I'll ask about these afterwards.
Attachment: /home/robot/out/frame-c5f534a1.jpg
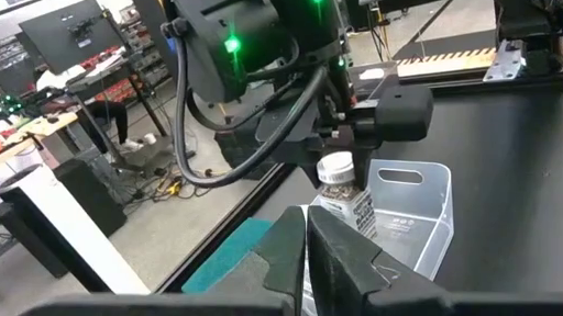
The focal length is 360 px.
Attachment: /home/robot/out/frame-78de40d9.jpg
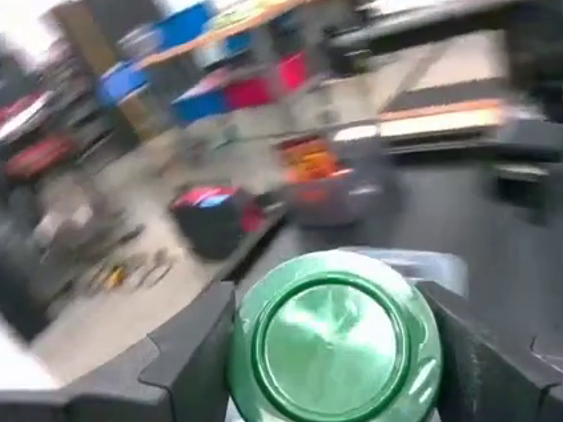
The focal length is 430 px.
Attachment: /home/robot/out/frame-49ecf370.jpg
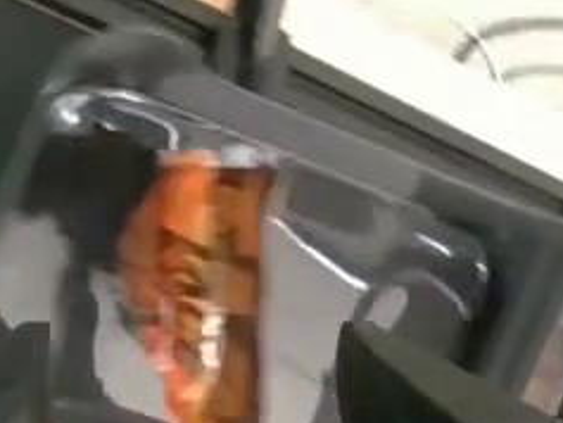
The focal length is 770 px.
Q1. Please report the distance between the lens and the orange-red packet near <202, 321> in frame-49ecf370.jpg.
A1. around 19.4cm

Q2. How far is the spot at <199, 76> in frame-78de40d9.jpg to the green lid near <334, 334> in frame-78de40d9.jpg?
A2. around 437.0cm

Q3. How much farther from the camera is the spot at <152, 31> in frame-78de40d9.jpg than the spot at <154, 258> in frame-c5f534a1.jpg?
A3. 117.8cm

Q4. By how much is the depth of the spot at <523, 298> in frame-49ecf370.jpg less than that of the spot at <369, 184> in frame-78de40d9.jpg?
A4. 32.9cm

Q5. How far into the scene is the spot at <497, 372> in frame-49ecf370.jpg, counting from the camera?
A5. around 31.5cm

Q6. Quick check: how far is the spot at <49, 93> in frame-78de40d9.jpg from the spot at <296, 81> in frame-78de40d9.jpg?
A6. around 177.5cm

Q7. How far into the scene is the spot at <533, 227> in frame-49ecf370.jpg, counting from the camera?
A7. around 30.7cm

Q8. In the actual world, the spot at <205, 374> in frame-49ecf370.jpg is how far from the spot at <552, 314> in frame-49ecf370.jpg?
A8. around 16.8cm

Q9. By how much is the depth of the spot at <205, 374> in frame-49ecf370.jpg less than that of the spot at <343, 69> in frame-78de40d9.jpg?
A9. 411.0cm

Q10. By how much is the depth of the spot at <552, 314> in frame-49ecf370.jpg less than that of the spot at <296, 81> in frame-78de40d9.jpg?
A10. 308.8cm

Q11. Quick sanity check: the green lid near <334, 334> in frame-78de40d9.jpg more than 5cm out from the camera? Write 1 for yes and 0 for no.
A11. 1

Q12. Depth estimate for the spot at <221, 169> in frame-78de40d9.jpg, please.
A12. around 390.8cm

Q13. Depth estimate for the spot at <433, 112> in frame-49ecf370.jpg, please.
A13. around 29.1cm

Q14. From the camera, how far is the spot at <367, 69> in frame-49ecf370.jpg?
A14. around 27.9cm

